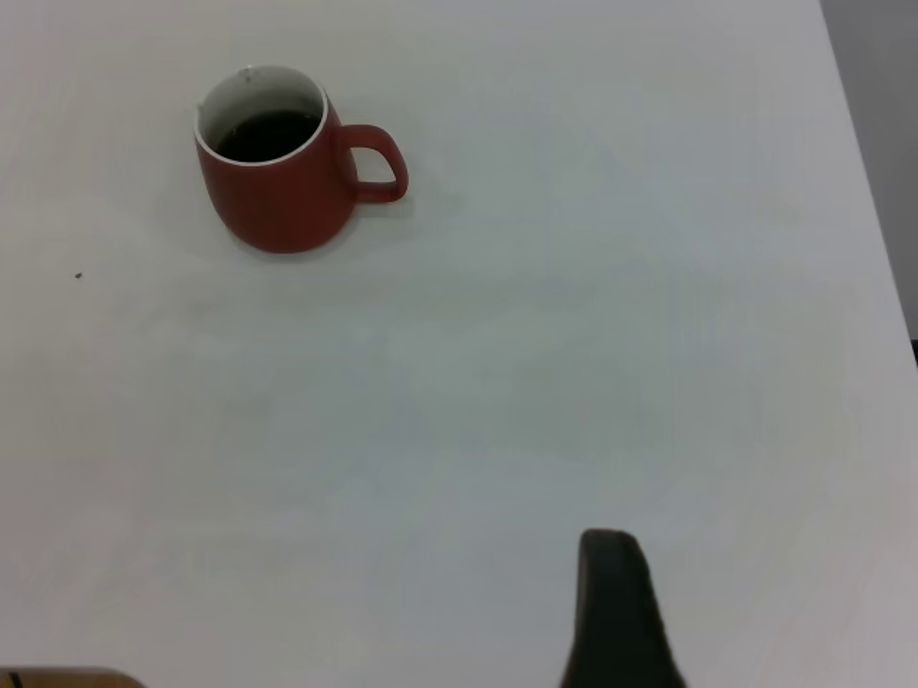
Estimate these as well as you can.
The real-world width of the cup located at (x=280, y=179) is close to 0.10 m.
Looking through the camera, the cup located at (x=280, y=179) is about 0.53 m away.
